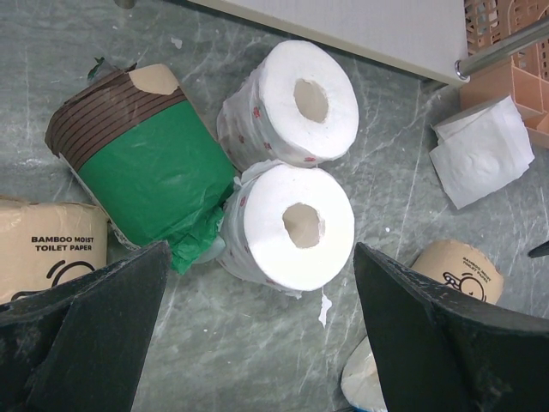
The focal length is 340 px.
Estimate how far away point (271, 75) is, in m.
0.286
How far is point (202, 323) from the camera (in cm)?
35.2
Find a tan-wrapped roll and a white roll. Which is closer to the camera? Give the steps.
Tan-wrapped roll: at (450, 262), depth ≈ 42.1 cm
White roll: at (292, 113), depth ≈ 29.3 cm
Depths: 29.3 < 42.1
Answer: white roll
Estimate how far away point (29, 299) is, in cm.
7.8
